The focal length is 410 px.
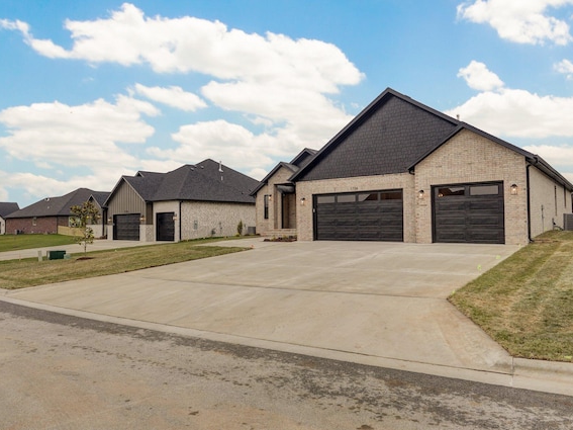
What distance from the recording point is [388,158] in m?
22.6

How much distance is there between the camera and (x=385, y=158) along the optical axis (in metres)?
22.7

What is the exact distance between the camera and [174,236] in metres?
33.4

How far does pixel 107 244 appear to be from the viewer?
108 feet

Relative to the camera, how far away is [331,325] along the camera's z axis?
7385 mm

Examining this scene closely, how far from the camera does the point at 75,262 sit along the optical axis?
1980 cm

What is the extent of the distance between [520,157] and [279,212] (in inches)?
720

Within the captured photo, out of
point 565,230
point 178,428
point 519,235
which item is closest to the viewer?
point 178,428

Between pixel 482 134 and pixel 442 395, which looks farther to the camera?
pixel 482 134

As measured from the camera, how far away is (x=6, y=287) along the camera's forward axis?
13.0 m

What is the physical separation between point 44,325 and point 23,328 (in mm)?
372

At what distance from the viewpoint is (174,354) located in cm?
612

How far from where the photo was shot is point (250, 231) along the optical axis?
37.9 metres

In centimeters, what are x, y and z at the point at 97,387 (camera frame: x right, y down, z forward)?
(-224, 204, 482)

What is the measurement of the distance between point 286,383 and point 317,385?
1.22 ft

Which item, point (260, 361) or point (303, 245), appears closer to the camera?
point (260, 361)

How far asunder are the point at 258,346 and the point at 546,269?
30.7 feet

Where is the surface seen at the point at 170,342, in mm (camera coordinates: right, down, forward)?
(-1940, 2124, 6822)

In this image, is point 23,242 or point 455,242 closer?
point 455,242

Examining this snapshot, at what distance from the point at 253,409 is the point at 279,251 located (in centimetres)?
1532

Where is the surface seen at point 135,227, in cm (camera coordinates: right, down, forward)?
(-1329, 107, 3598)

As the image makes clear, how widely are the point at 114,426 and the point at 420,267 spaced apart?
1091cm

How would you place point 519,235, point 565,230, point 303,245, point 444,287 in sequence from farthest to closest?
point 565,230 → point 303,245 → point 519,235 → point 444,287
